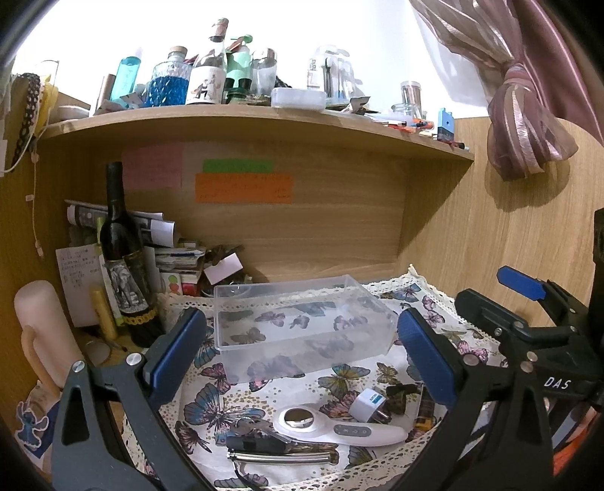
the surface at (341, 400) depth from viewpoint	24.6 centimeters
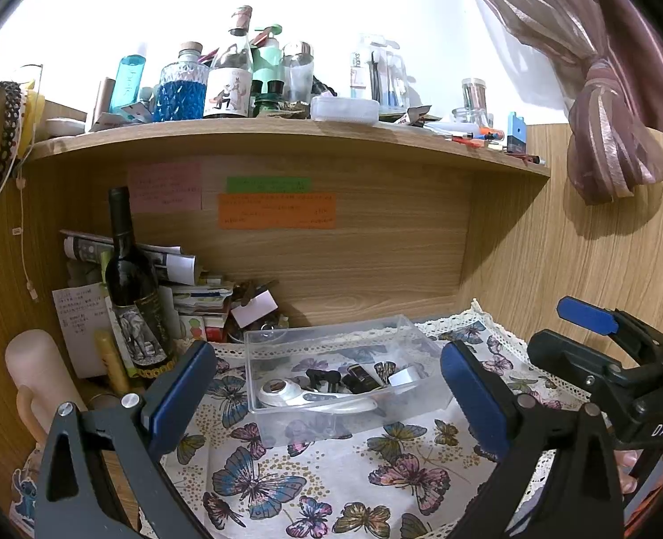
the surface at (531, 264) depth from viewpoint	39.6 centimeters
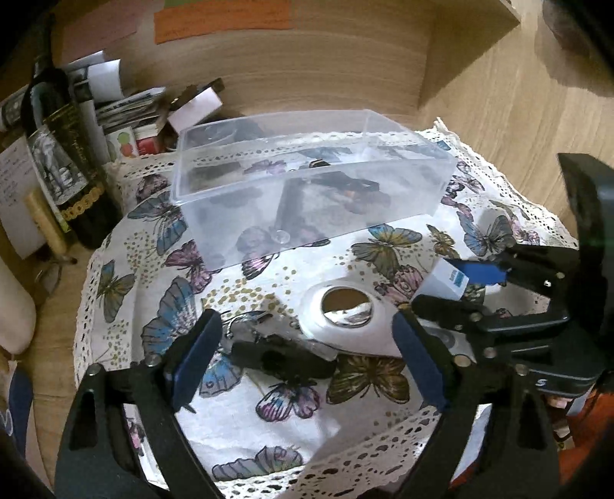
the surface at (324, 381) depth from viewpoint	12.7 centimeters
